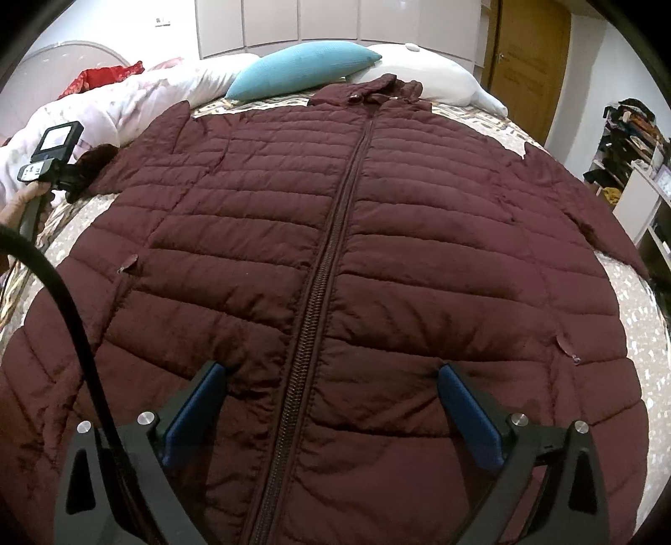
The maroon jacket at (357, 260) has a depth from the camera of 138 mm.
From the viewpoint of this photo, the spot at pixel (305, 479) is 76 mm away.
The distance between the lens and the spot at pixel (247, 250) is 144 mm.
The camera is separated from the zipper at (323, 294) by 124 mm.
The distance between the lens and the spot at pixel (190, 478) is 72 mm.
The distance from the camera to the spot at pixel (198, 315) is 117 mm.
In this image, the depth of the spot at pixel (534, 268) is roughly 133 mm.
